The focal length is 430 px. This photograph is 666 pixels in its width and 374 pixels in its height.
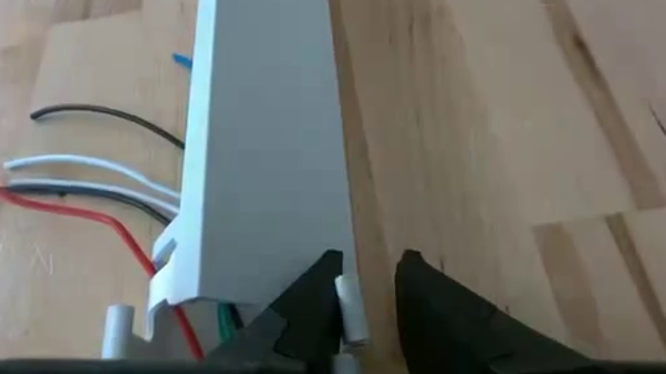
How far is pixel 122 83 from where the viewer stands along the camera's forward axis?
135 mm

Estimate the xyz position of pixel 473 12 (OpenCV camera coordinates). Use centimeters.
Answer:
(4.3, -5.4, 13.2)

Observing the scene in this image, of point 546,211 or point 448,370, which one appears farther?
point 546,211

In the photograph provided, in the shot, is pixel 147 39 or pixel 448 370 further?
pixel 147 39

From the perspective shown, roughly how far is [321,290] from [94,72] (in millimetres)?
110

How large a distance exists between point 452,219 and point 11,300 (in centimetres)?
11.9

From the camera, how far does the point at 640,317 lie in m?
0.095

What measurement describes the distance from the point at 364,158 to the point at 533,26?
65 millimetres

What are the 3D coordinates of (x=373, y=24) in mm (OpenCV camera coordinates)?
(13, -51, 135)

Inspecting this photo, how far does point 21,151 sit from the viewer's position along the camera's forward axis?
12.8cm

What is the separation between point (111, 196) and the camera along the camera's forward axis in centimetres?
12.0

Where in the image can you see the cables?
(101,187)

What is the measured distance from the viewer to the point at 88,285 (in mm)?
112

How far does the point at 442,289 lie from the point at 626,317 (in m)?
0.049

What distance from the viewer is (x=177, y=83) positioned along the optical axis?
0.440 ft

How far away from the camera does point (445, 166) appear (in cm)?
11.4

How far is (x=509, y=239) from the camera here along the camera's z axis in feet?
0.346

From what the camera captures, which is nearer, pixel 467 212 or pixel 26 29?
pixel 467 212
